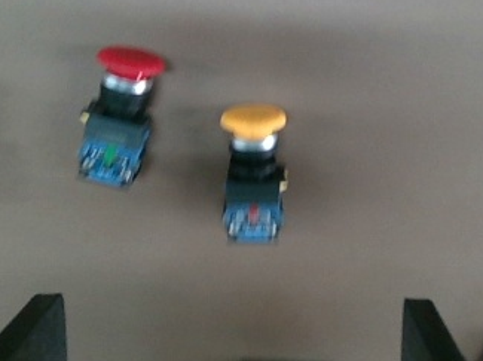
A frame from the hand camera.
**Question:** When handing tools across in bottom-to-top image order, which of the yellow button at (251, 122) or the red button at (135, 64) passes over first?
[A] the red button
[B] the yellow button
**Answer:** [B]

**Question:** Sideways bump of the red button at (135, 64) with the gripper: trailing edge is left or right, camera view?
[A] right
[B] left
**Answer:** [A]

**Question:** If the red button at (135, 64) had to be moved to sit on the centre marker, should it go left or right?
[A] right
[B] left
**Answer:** [A]

